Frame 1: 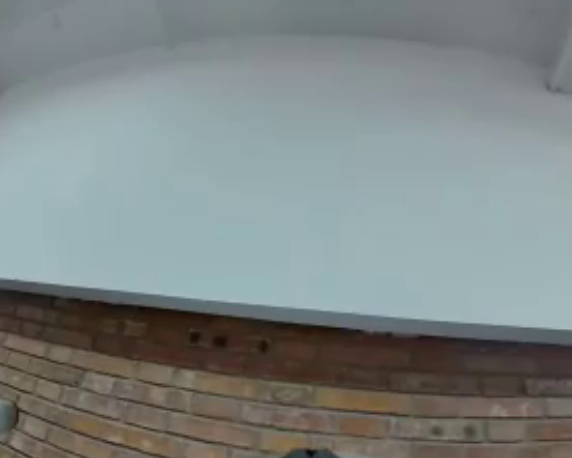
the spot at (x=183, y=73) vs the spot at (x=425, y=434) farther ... spot at (x=183, y=73)
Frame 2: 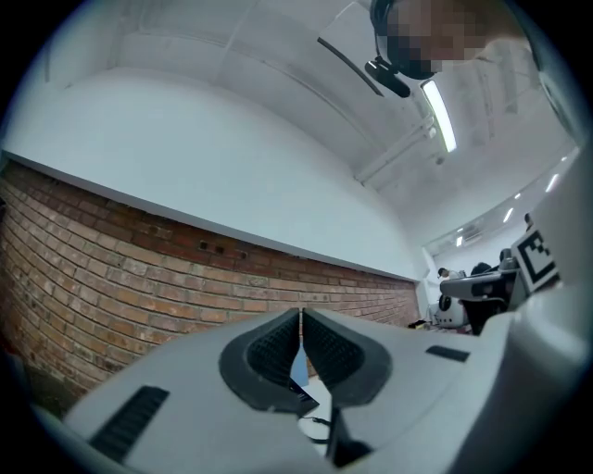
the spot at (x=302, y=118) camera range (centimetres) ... 144
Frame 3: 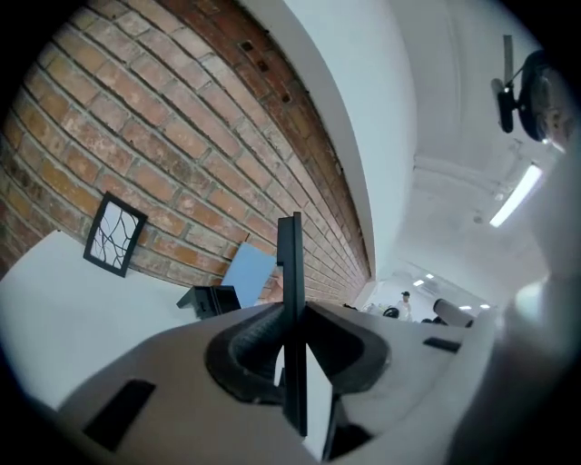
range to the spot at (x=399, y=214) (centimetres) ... 156
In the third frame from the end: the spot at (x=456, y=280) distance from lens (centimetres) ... 67
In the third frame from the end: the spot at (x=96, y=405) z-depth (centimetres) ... 69
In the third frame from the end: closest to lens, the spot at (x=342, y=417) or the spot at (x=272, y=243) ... spot at (x=342, y=417)
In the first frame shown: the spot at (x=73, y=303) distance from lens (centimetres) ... 92
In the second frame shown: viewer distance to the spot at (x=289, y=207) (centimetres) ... 79
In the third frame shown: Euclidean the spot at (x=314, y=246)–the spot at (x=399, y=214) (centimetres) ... 165
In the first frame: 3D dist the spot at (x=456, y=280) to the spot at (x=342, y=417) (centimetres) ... 42
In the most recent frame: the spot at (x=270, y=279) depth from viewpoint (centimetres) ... 55
